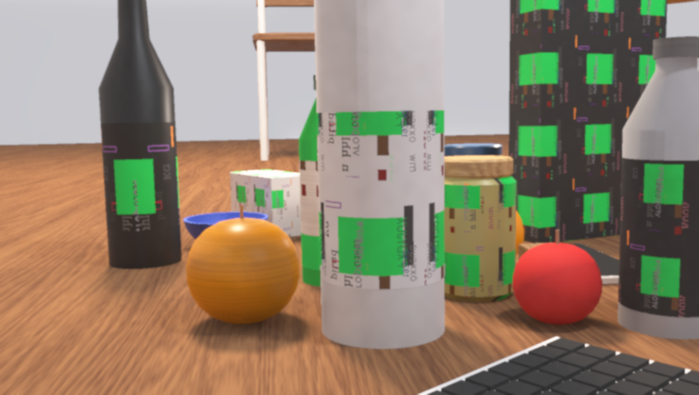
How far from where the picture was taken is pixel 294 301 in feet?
1.88

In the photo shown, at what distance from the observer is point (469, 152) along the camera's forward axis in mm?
895

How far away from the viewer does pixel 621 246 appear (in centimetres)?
48.8

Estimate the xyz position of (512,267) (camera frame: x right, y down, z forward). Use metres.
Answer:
(0.133, 0.058, 0.565)

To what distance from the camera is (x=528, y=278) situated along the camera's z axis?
19.01 inches

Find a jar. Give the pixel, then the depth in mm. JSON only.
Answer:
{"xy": [479, 227], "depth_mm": 547}

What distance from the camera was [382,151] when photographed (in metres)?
0.44

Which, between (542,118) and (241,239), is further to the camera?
(542,118)

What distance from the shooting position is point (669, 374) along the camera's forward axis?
355mm

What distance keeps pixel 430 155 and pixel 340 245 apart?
0.08 m

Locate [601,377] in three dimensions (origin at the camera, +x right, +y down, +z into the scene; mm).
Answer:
(129, 92, 352)

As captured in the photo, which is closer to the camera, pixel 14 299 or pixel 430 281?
pixel 430 281

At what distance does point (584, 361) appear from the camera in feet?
1.23

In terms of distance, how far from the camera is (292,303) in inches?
22.35

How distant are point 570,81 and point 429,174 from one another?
420 mm

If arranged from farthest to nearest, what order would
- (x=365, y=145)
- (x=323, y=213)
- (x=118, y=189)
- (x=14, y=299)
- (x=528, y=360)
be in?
1. (x=118, y=189)
2. (x=14, y=299)
3. (x=323, y=213)
4. (x=365, y=145)
5. (x=528, y=360)

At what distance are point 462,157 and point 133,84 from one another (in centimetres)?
34.1

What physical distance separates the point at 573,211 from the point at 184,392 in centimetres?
57.0
